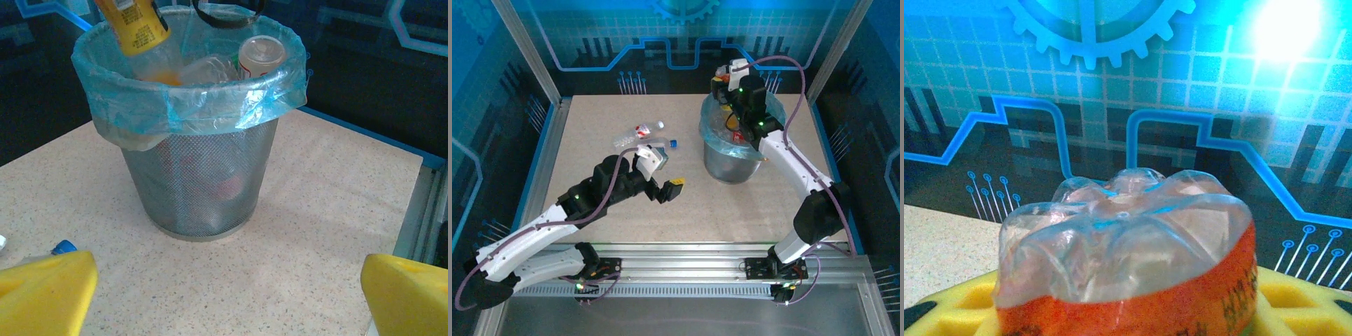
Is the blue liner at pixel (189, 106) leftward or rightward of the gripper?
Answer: Left.
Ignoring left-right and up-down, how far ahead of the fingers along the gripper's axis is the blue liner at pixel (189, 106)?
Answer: 6.4 in.
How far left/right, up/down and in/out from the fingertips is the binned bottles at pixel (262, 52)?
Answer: 1.6 in right, then 1.9 in up, then 11.1 in forward.
